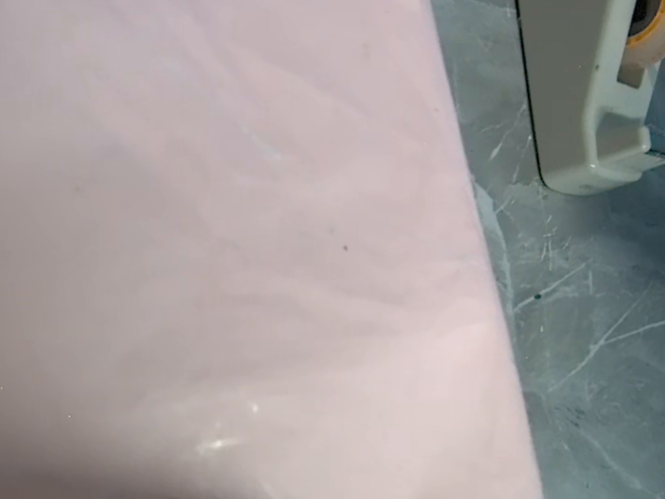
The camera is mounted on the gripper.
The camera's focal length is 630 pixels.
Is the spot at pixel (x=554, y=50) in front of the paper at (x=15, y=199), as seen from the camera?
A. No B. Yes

A.

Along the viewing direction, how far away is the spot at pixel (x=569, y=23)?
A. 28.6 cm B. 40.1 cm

A.

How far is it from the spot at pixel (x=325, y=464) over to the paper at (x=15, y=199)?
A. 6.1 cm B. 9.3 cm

A.

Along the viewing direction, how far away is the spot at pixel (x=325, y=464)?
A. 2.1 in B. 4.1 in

B.

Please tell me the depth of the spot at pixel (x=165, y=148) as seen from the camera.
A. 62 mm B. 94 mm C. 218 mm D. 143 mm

B.

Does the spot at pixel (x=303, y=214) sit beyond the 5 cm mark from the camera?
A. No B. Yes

B.

